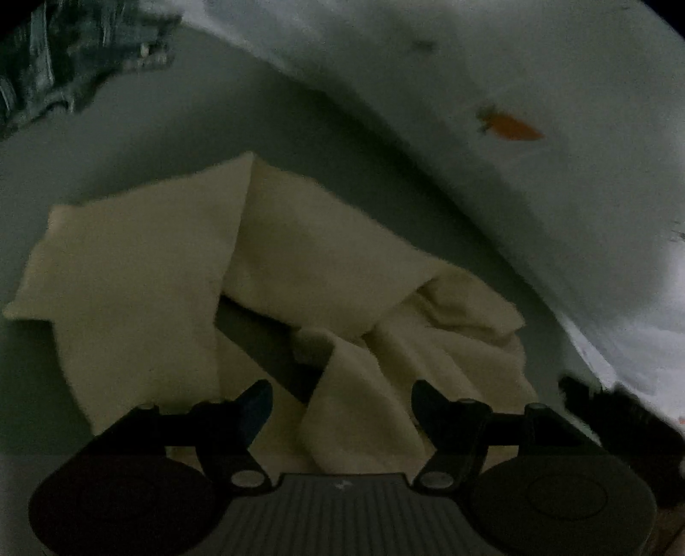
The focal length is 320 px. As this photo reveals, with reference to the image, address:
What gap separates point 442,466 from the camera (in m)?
0.062

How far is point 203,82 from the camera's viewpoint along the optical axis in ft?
0.908

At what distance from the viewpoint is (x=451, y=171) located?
319mm

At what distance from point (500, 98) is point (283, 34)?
23.7 centimetres

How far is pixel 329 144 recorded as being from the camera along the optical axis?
0.341 meters

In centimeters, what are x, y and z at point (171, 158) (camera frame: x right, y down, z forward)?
(-15.7, -12.2, 23.3)

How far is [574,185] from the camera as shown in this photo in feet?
0.837

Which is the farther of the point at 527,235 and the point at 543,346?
the point at 543,346

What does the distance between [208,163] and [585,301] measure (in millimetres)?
489

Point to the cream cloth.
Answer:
[180,274]

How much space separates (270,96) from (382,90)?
0.139 metres

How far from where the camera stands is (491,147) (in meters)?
0.273

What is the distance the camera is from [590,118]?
0.197 m

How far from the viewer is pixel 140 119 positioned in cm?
22.3

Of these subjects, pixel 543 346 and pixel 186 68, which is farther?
pixel 543 346

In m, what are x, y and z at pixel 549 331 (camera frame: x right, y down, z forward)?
(0.346, 0.062, 0.469)

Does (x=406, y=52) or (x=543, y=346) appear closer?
(x=406, y=52)

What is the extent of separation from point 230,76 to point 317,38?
122mm
